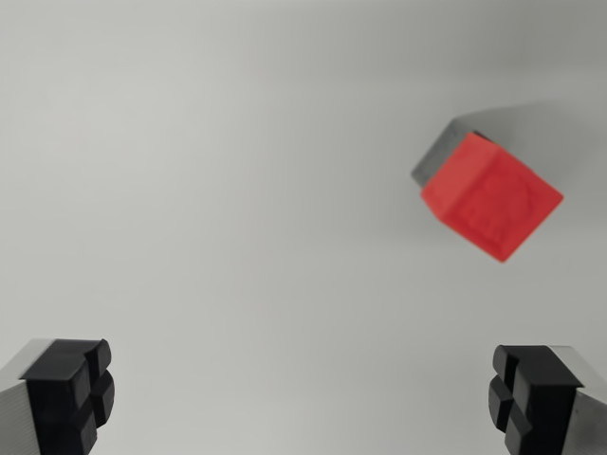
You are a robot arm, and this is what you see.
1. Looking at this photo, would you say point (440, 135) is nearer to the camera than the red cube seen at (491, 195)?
No.
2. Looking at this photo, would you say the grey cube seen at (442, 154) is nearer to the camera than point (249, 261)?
Yes.
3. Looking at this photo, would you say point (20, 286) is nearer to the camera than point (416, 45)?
No.
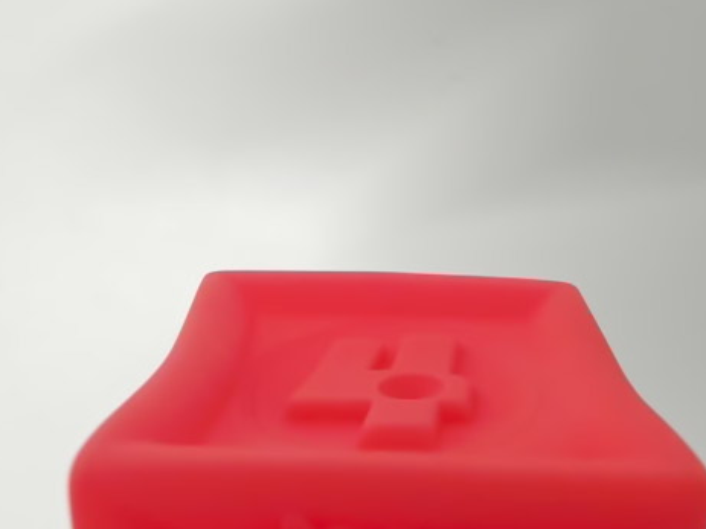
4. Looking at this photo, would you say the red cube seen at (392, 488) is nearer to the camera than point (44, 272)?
Yes.
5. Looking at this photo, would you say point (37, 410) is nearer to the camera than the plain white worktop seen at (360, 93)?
No.
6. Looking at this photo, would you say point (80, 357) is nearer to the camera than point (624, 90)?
No.
